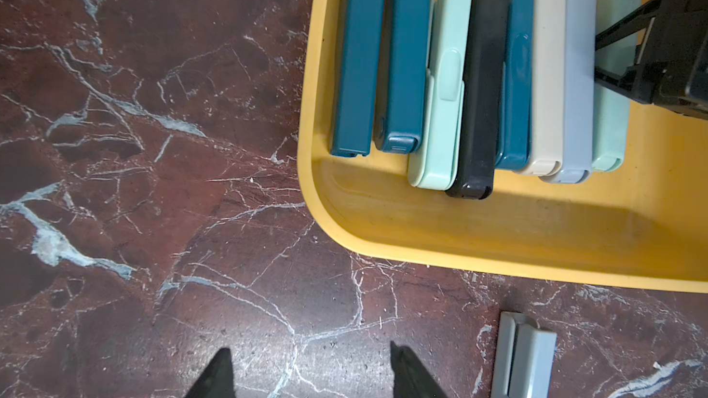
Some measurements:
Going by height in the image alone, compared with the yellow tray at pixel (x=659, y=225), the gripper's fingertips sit lower.
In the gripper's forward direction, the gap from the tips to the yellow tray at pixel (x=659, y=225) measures 178 mm.
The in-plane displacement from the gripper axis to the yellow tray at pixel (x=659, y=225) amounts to 311 mm right and 79 mm down.
